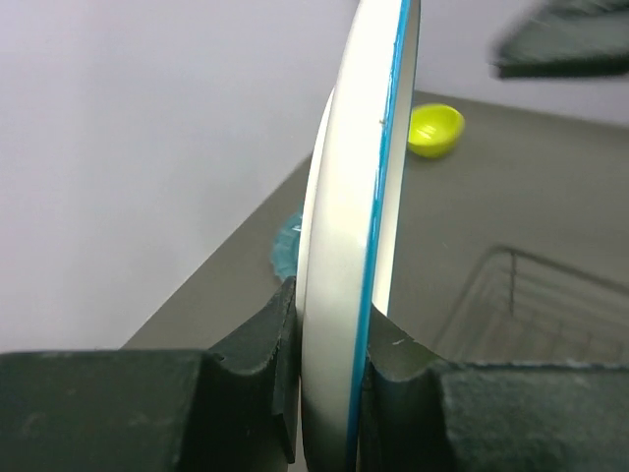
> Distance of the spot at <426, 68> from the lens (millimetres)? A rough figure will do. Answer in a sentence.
From the viewpoint of this photo, the spot at <426, 68> is 858 mm away.
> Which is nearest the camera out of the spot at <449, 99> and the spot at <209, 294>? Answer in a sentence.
Looking at the spot at <449, 99> and the spot at <209, 294>, the camera sits closer to the spot at <209, 294>.
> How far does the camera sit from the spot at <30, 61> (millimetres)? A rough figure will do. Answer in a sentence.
The spot at <30, 61> has a depth from the camera of 450 mm.
